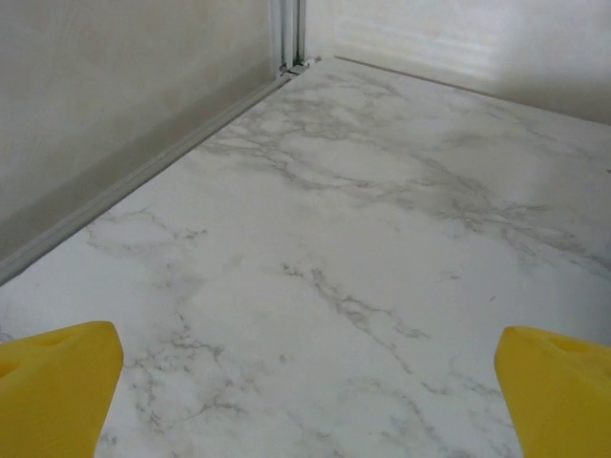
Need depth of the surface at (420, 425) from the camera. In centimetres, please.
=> Somewhere near 17.9 centimetres.
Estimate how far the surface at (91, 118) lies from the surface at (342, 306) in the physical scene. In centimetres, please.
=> Estimated: 25.8 centimetres.
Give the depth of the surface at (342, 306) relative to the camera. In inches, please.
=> That's 8.8 inches.
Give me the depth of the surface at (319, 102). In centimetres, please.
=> 40.2 centimetres from the camera.
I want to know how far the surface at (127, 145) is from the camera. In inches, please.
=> 13.8 inches from the camera.
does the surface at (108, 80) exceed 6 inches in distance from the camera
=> yep
